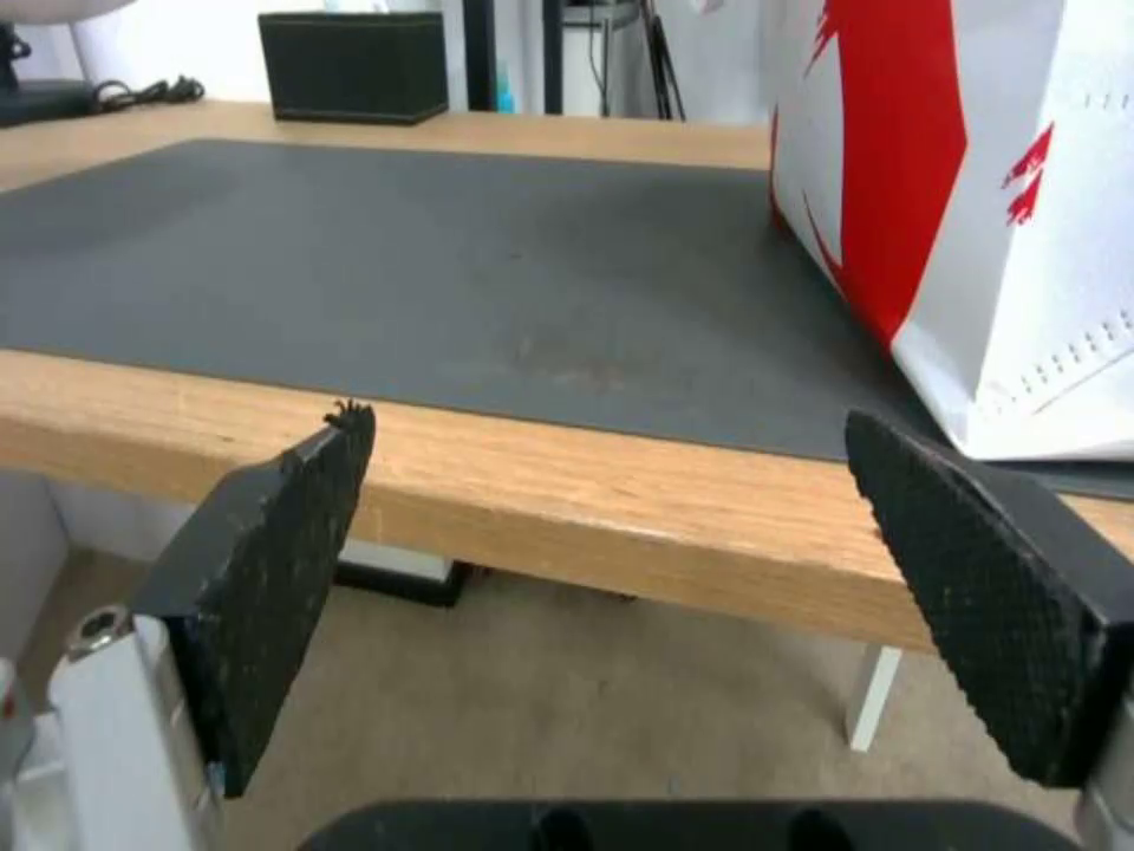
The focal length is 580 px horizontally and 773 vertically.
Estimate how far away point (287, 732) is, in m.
1.032
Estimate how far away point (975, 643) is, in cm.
8.9
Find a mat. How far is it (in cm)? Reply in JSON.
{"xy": [415, 271], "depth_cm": 37.6}
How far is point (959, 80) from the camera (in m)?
0.201
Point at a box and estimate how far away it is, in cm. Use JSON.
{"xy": [352, 65], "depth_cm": 72.7}
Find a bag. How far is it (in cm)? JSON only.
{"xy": [981, 200], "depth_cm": 20.4}
